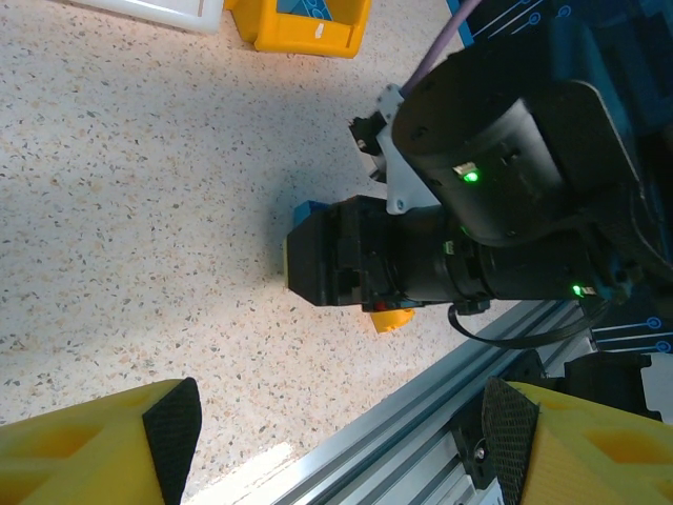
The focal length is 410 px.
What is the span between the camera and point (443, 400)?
0.39 metres

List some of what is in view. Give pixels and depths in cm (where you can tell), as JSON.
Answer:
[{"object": "metal rail", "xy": [421, 431], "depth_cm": 35.9}, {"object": "blue lego", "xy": [305, 214]}]

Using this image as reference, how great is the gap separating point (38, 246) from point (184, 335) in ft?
0.30

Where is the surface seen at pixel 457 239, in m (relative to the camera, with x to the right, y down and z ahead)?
(0.061, -0.006, 0.207)

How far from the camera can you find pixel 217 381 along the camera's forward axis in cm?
25.7

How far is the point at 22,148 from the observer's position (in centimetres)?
22.4

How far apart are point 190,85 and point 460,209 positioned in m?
0.24

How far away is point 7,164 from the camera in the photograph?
0.22 meters

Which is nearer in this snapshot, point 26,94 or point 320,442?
point 26,94

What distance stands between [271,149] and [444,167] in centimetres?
22.7

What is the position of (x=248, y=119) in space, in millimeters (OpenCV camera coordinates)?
(-71, -108, 332)

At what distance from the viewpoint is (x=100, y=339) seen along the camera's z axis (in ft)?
0.73

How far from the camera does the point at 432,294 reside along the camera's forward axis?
22.9 cm

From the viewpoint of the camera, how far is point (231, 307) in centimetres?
27.7

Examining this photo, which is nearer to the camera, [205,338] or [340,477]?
[205,338]

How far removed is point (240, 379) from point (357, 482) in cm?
12.3

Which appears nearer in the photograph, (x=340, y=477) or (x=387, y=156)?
(x=387, y=156)

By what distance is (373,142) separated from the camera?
0.845 ft
